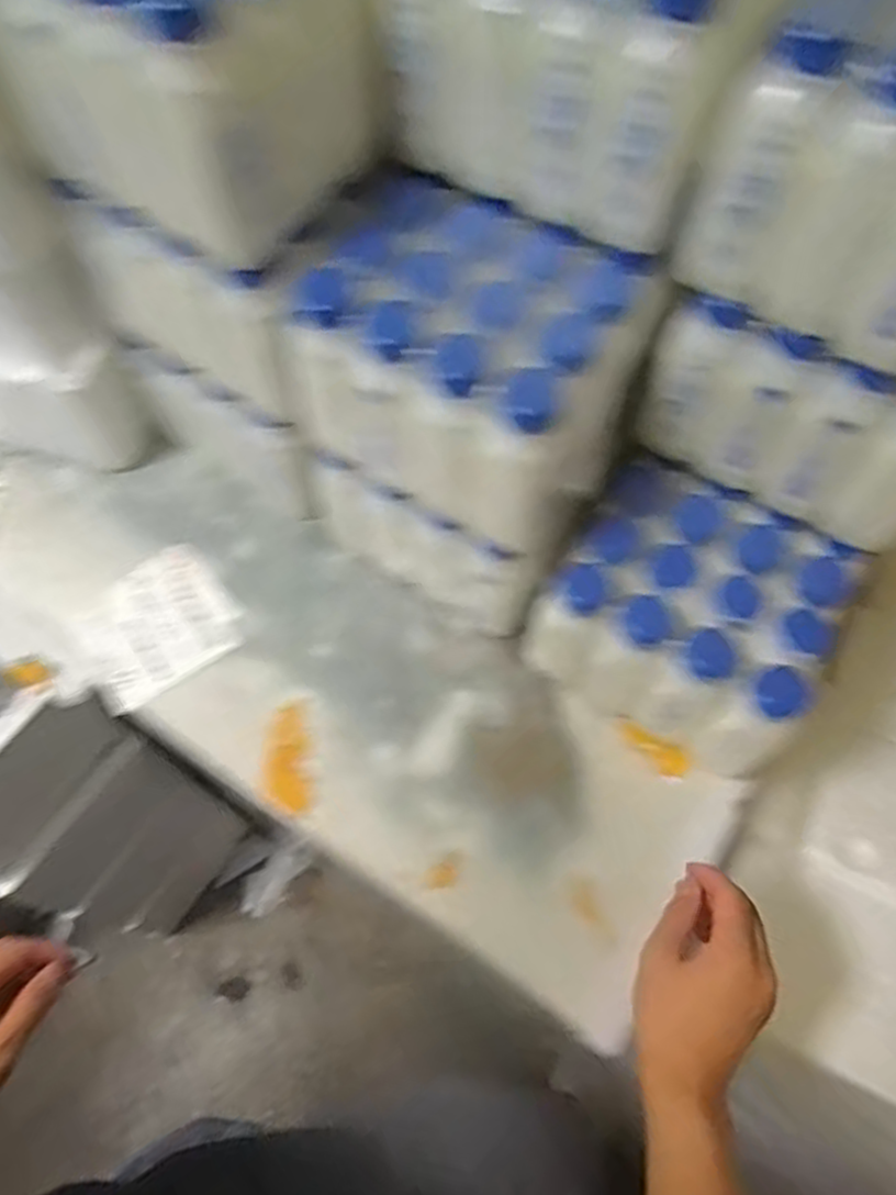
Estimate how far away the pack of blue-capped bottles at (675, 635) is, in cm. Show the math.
Edge pixels: (556, 569), (816, 695)
True size: about 23.6 cm
Apparent size = sqrt((816 - 556)^2 + (695 - 569)^2) = 289 px
Focal length: about 810 px
Distance from the camera = focal length * true size / apparent size = 810 * 23.6 / 289 = 66.1 cm
